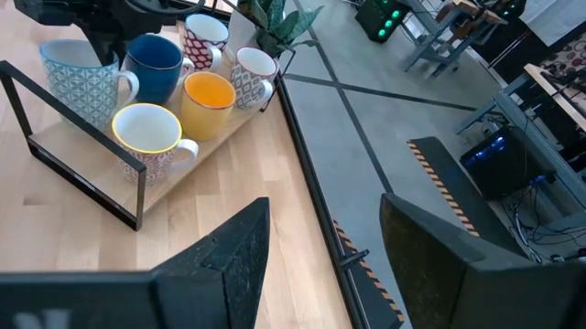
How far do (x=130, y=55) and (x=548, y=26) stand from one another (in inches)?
185.25

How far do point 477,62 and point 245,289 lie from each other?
5.169 meters

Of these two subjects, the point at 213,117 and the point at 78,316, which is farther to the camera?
the point at 213,117

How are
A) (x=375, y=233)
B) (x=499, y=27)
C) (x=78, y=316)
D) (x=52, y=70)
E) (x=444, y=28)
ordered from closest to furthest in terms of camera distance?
(x=78, y=316)
(x=52, y=70)
(x=375, y=233)
(x=444, y=28)
(x=499, y=27)

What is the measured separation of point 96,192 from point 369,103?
7.492 ft

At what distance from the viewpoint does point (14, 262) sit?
36.6cm

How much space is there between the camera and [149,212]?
475 mm

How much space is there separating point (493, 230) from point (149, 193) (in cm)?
244.3

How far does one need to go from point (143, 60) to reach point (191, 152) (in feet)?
0.676

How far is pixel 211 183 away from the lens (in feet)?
1.817

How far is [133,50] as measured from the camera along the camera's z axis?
47.2 centimetres

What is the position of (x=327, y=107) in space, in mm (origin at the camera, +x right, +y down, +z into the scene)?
(265, -408, 2181)

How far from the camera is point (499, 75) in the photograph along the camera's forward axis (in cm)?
397.9

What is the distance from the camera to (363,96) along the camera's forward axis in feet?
8.103

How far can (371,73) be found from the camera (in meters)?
2.745

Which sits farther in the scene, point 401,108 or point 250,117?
point 401,108

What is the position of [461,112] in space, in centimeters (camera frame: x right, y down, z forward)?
(178.6, -52.6, 309.4)

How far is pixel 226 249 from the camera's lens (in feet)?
0.224

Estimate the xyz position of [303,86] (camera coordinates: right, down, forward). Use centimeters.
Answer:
(9.2, -56.9, 220.5)

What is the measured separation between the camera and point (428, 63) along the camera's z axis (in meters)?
3.437

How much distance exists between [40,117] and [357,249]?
4.738 ft

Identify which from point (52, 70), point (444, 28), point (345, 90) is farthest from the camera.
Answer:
point (444, 28)

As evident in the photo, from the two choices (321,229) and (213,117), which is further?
(321,229)
